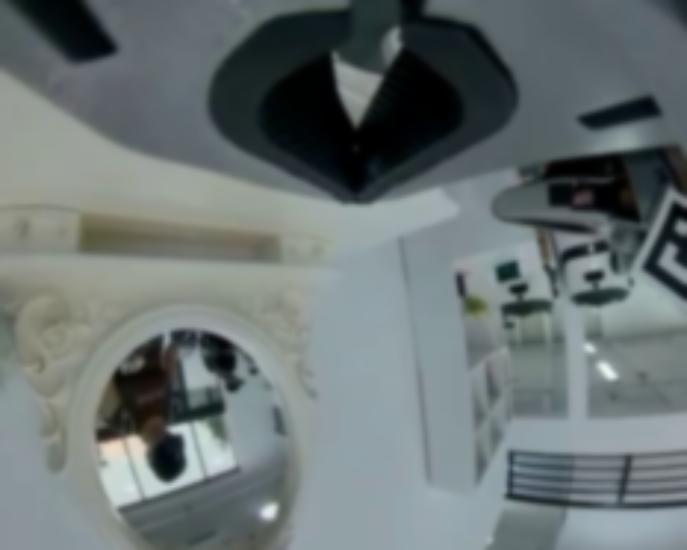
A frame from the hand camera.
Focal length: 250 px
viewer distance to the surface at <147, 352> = 17 in
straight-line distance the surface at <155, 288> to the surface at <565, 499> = 181 in
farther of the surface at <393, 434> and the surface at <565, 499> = the surface at <565, 499>
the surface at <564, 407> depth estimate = 90 in
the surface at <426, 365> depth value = 44 in
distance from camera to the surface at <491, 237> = 39 in
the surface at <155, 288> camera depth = 18 in
